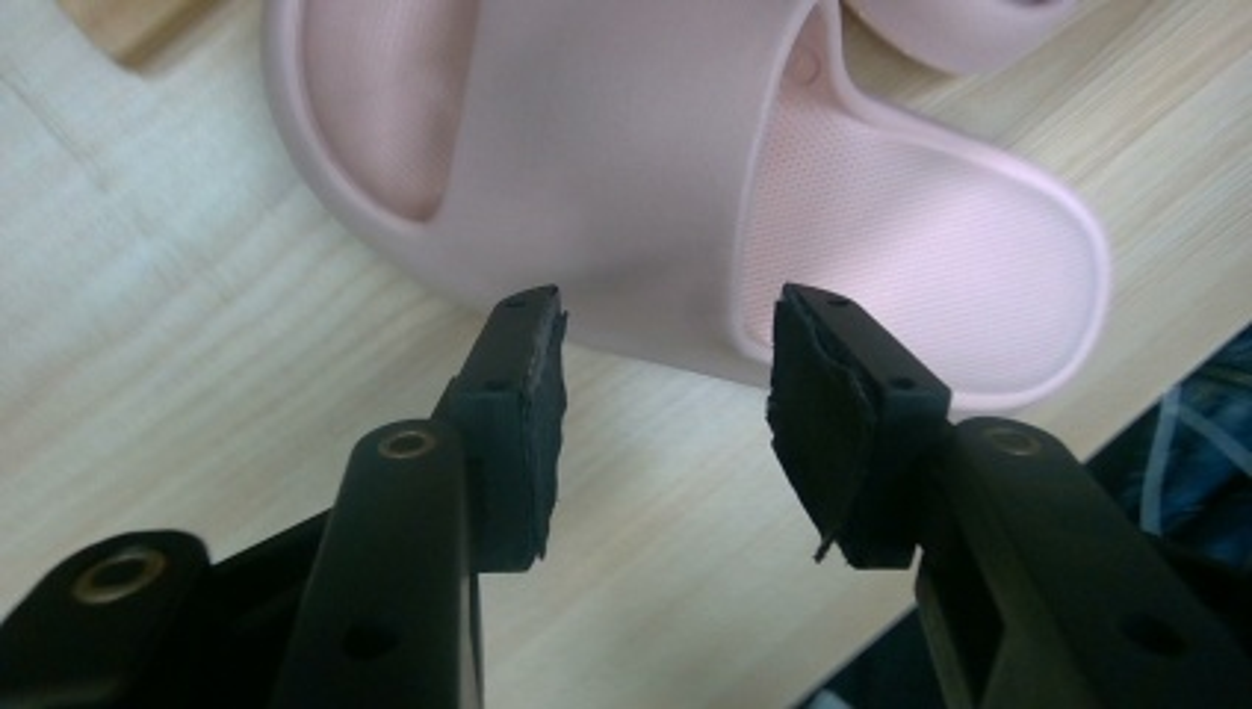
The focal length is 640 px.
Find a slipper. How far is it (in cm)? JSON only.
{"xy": [636, 152], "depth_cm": 15.0}
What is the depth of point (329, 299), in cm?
19.5
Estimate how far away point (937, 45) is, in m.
0.193
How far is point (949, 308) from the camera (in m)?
0.222
